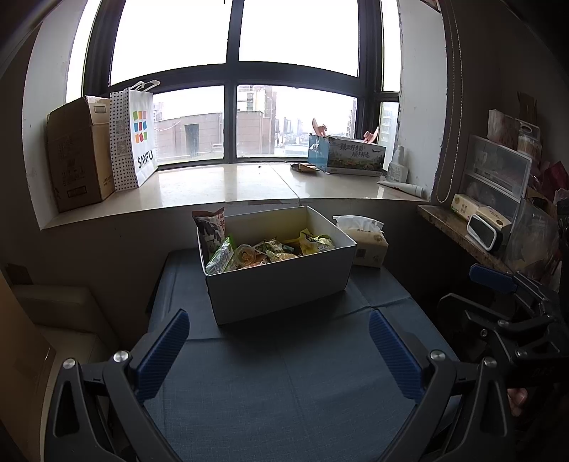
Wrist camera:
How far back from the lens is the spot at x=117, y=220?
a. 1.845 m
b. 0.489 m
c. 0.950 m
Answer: b
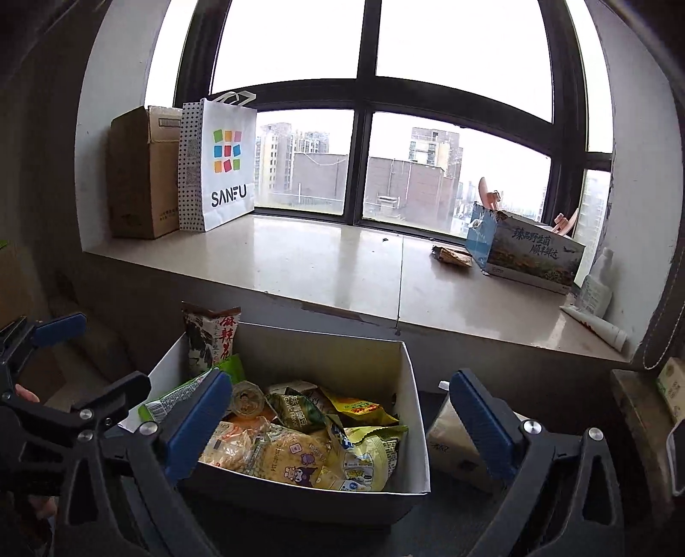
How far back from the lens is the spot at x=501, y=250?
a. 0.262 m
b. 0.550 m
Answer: b
